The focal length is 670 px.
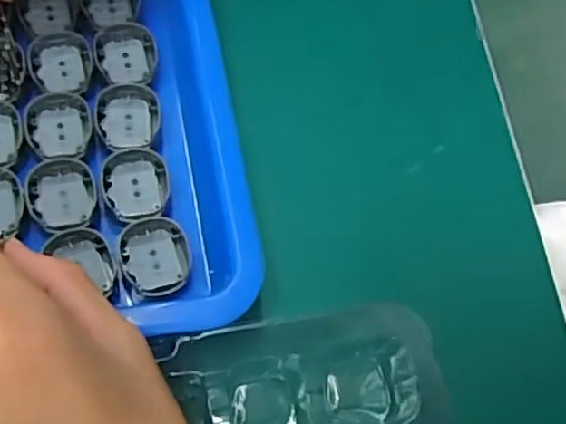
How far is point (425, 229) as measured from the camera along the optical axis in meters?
0.27

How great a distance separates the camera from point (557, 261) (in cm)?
36.0

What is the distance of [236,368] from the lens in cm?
23.3

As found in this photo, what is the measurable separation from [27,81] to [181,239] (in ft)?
0.30

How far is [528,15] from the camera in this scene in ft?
4.68

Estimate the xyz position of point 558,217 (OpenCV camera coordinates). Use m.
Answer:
(0.146, 0.004, 0.377)

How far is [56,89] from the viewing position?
0.26 meters

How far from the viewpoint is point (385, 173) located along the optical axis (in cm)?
28.4

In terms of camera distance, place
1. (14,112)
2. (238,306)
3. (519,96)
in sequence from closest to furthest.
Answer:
(238,306)
(14,112)
(519,96)

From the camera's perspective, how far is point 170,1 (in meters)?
0.29

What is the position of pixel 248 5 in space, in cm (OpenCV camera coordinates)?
(-1.7, -9.4, 31.5)

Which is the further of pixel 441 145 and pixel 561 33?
pixel 561 33

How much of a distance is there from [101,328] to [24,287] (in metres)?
0.04

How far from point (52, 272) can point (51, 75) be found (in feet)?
0.35

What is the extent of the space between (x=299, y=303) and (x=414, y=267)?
46 millimetres

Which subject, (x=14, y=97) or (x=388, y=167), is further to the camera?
(x=388, y=167)

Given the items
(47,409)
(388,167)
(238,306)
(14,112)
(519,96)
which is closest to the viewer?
(47,409)

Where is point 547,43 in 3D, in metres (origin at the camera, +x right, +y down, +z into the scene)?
(0.508, -0.325, 1.388)

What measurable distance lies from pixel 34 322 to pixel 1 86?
0.485 ft

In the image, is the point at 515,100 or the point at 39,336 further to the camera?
the point at 515,100

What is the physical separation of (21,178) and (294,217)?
0.11m

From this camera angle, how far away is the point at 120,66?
27.3cm

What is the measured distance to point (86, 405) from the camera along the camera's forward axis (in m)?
0.14
